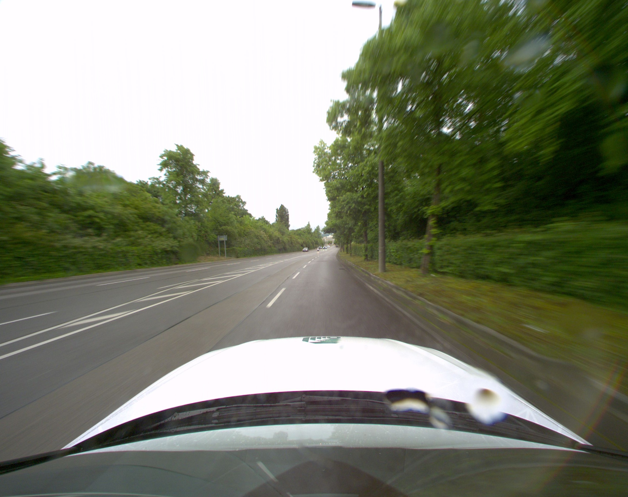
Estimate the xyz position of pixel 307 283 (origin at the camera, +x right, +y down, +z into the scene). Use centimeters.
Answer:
(-48, 156, 1035)

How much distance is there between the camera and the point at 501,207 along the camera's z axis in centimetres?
1068

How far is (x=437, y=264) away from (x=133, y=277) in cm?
1478

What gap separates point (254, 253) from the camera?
39840mm

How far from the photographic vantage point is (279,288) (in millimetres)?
9046

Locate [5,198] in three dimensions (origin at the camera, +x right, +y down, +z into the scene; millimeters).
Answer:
(-15042, -2313, 11291)

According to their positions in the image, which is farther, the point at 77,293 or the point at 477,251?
the point at 77,293

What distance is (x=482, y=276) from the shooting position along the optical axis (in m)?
5.76

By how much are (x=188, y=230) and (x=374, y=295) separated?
74.0ft

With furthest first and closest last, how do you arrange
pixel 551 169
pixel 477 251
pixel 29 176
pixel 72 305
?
1. pixel 29 176
2. pixel 551 169
3. pixel 72 305
4. pixel 477 251

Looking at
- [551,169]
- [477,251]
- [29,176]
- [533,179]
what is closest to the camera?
[477,251]

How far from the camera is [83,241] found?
533 inches

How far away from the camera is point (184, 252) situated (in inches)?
869

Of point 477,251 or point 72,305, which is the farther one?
point 72,305

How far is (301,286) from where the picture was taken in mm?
9426

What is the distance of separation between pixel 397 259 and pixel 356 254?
15802 mm

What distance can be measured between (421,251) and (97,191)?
22.9 m

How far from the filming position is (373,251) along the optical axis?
17.5 m

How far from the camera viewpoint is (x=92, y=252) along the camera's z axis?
1376 cm

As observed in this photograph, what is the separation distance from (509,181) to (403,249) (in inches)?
228

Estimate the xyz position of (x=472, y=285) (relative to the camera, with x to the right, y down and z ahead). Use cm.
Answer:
(368, 91, 563)

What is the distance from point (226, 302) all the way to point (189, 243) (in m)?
19.0

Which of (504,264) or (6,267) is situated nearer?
(504,264)
